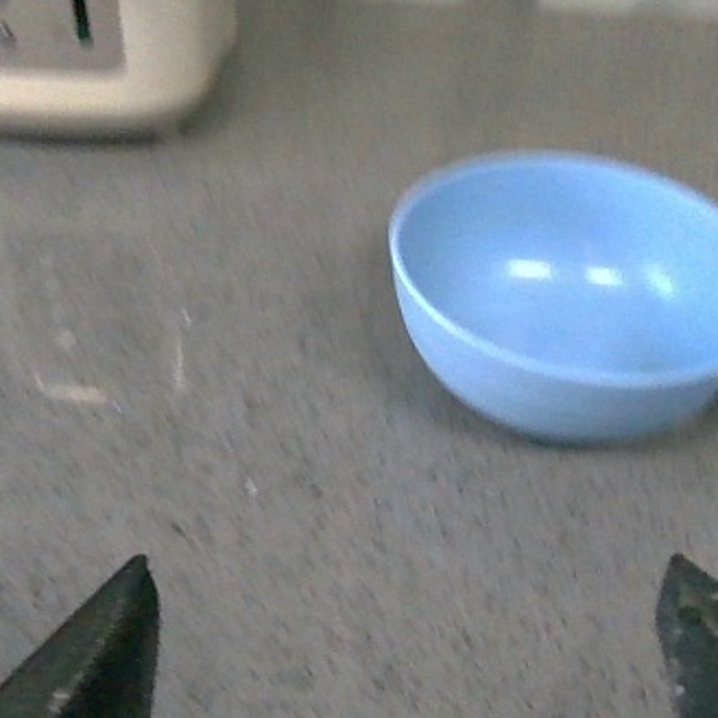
The left-right offset of the blue bowl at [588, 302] with respect to the end effector is 103 millimeters to the right.
Ignoring sideways offset, the blue bowl is ahead of the fingertips along the tool axis by 248 millimeters.
